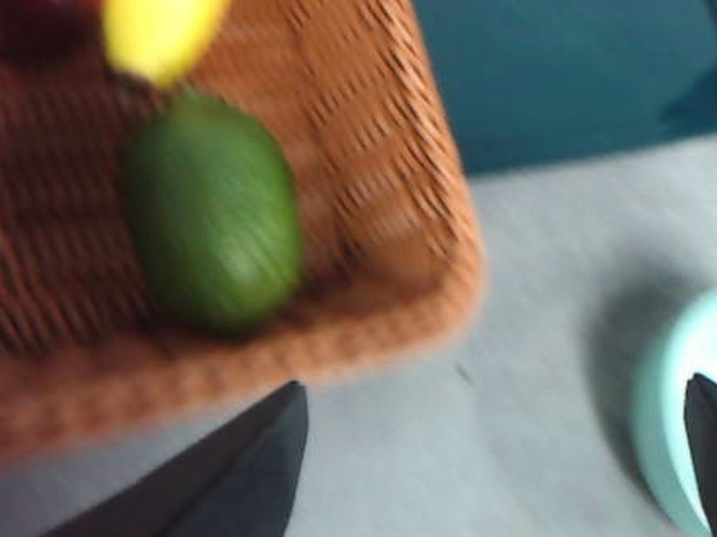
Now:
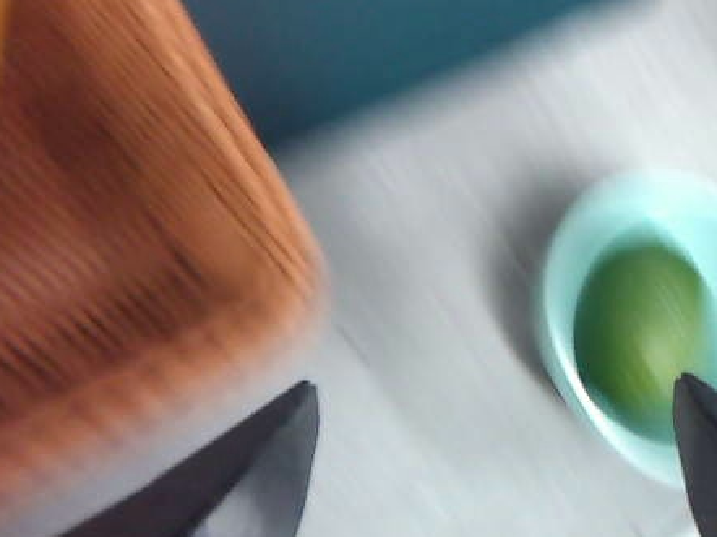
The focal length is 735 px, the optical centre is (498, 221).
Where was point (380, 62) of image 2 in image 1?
[528, 134]
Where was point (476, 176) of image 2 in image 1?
[594, 254]
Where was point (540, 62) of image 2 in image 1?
[661, 167]
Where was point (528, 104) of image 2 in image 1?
[646, 201]
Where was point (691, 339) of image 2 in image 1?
out of view
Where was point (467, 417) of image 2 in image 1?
[556, 481]
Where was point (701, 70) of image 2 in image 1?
out of view
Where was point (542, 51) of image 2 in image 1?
[664, 157]
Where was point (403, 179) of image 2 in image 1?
[532, 241]
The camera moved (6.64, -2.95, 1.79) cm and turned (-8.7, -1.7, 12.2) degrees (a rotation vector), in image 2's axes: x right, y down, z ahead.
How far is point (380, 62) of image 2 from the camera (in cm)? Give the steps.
In image 1: (528, 134)
Lens distortion: small
With the camera's turn undone = (528, 134) rotated by (8.7, 1.7, -12.2) degrees = (519, 12)
Disparity in x = 519 - 380 = 139 px
Pixels from centre = 519 - 498 = 21 px
Depth = (focal length * move right - pixels from centre * move ahead) / disparity = (735 * 6.64 - 21 * 1.79) / 139 = (4880.4 - 37.59) / 139 = 4842.81 / 139 = 34.8 cm
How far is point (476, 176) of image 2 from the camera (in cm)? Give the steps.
In image 1: (594, 254)
Lens distortion: small
With the camera's turn undone = (594, 254) rotated by (8.7, 1.7, -12.2) degrees = (610, 119)
Disparity in x = 610 - 476 = 134 px
Pixels from centre = 610 - 498 = 112 px
Depth = (focal length * move right - pixels from centre * move ahead) / disparity = (735 * 6.64 - 112 * 1.79) / 134 = (4880.4 - 200.48) / 134 = 4679.92 / 134 = 34.9 cm
